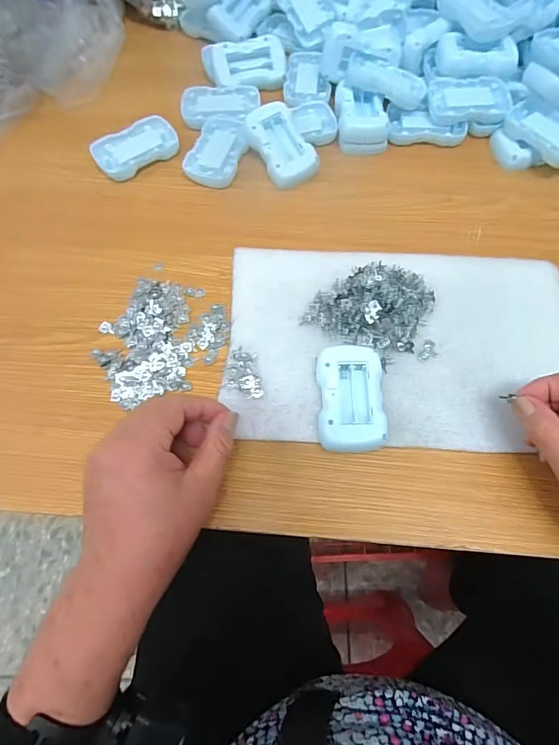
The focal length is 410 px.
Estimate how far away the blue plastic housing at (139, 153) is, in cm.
44.6
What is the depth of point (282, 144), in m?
0.421
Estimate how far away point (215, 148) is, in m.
0.436
